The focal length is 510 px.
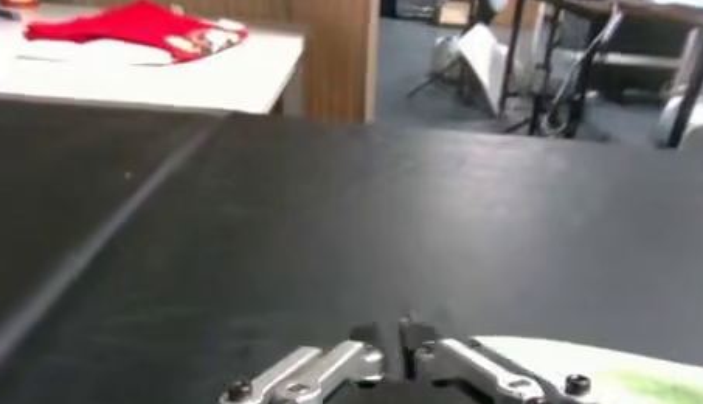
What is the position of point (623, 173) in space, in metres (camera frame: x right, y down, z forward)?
(0.250, -0.026, 0.458)

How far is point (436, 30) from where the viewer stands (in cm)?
551.3

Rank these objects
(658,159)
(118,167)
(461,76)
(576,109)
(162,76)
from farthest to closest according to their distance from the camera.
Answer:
(461,76) > (576,109) > (162,76) > (658,159) > (118,167)

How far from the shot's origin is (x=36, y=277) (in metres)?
0.29

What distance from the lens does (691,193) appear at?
16.90 inches

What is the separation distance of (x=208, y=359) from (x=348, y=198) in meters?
0.18

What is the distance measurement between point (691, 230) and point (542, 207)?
4.39 inches

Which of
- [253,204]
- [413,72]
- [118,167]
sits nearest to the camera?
[253,204]

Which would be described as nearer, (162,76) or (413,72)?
(162,76)

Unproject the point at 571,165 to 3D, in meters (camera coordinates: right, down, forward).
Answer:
(0.205, -0.034, 0.466)

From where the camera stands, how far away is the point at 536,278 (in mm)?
312

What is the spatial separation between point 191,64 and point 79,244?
0.46m

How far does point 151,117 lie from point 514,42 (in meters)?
2.92

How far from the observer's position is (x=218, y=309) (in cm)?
27.5

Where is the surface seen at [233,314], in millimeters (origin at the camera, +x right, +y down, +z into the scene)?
(-62, 60, 271)

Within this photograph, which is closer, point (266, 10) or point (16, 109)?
point (16, 109)

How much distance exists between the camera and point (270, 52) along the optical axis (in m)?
0.83

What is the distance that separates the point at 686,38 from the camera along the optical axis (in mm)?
3446

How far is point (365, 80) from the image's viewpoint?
95.0cm

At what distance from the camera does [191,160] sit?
43.9 cm

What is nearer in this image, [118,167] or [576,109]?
[118,167]

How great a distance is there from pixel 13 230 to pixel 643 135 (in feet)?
10.75

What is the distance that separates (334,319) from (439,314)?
0.191 feet
